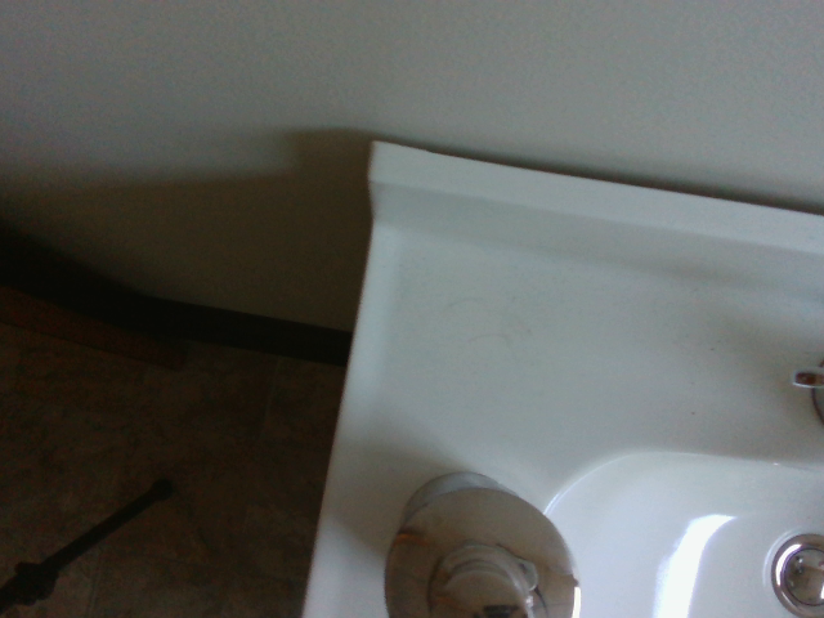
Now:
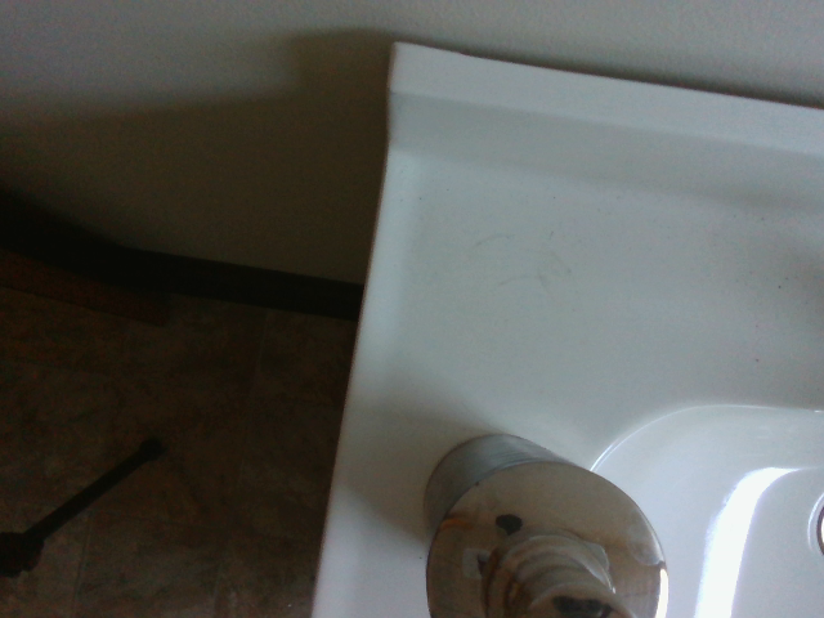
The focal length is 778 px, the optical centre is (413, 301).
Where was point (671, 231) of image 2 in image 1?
[618, 298]
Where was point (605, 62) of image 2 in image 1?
[553, 159]
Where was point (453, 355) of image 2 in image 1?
[428, 403]
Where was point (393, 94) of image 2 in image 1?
[372, 182]
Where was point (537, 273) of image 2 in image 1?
[502, 332]
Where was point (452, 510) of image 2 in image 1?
[405, 526]
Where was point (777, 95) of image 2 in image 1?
[700, 188]
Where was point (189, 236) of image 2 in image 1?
[206, 287]
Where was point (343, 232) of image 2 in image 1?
[346, 287]
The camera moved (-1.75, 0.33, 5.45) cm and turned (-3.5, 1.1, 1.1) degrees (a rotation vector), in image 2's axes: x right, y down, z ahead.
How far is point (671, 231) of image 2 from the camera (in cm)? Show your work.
In image 1: (618, 298)
Lens distortion: small
With the camera's turn undone = (618, 298) rotated by (3.5, -1.1, -1.1) degrees = (602, 247)
Shift in x = 602 − 671 = -69 px
Pixels from centre = 602 − 413 = 189 px
Depth = (focal length × move right − pixels from centre × move ahead) / shift = (778 × (-1.75) − 189 × 5.45) / (-69) = (-1361.5 − 1030.05) / (-69) = -2391.55 / (-69) = 34.7 cm
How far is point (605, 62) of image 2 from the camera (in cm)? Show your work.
In image 1: (553, 159)
Lens distortion: small
With the camera's turn undone = (553, 159) rotated by (3.5, -1.1, -1.1) degrees = (536, 107)
Shift in x = 536 − 605 = -69 px
Pixels from centre = 536 − 413 = 123 px
Depth = (focal length × move right − pixels from centre × move ahead) / shift = (778 × (-1.75) − 123 × 5.45) / (-69) = (-1361.5 − 670.35) / (-69) = -2031.85 / (-69) = 29.4 cm
